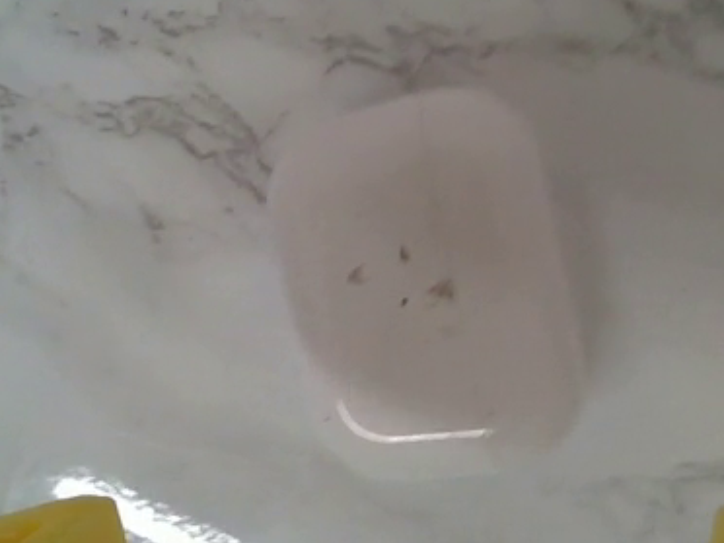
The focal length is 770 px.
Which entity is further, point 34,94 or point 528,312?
point 34,94

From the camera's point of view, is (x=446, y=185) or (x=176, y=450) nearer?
(x=446, y=185)

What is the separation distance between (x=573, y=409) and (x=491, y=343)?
18 mm

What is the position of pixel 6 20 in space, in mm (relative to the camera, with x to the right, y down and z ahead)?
(-69, -49, 151)

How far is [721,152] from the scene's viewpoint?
116 mm

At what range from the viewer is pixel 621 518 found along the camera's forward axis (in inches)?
5.08

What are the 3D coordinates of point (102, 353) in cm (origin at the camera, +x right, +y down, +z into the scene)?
(-5.1, 1.6, 15.5)

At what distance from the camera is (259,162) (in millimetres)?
140

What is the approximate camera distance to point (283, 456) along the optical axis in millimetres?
147

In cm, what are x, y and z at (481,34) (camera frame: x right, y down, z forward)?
(2.0, -3.9, 12.5)

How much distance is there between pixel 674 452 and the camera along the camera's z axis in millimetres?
125

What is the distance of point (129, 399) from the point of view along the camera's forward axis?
6.11 inches

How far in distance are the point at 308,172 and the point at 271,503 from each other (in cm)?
6.3

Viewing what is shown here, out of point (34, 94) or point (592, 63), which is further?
point (34, 94)

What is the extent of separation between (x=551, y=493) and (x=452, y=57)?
0.251ft

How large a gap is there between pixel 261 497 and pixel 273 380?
0.076 feet

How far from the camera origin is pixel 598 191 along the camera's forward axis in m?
0.123

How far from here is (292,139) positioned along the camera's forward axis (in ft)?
0.450

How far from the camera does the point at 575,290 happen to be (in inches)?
4.96

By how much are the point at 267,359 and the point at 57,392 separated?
0.047 m
